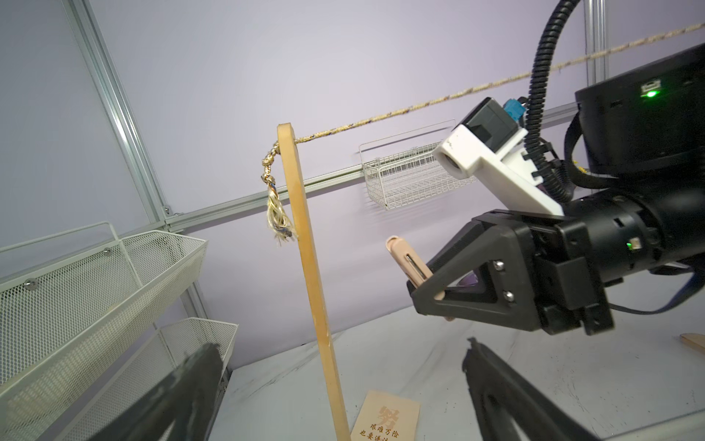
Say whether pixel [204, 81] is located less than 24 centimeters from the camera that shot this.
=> No.
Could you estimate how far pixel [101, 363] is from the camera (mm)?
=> Around 234 millimeters.
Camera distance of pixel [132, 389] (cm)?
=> Around 37.5 centimeters.
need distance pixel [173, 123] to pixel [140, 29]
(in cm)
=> Around 18.4 centimeters.
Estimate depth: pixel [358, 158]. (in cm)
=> Around 63.8 centimeters.
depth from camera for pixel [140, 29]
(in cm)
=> Around 52.7 centimeters.
